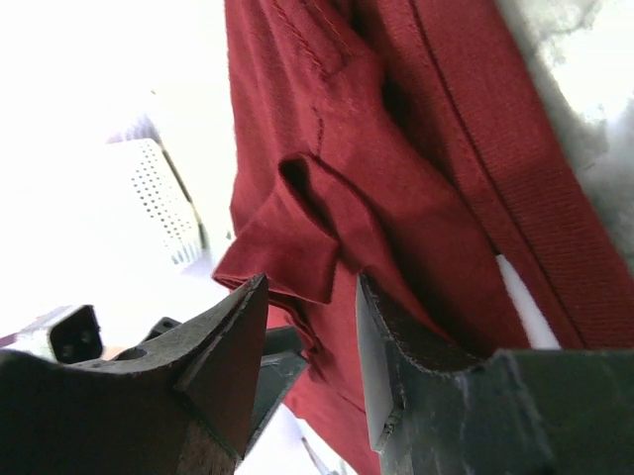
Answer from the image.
Work out whether the point at (x=218, y=448) or the point at (x=118, y=135) is the more distant one.
A) the point at (x=218, y=448)
B) the point at (x=118, y=135)
B
Tell me the distance from the camera to the point at (x=586, y=294).
A) 68 mm
B) 45 mm
A
So which is further, the point at (x=48, y=167) or the point at (x=183, y=436)?
A) the point at (x=48, y=167)
B) the point at (x=183, y=436)
A
depth of the point at (x=592, y=197)
A) 64 mm
B) 95 mm
A
The point at (x=246, y=380) — depth?
A) 207 mm
B) 111 mm
B
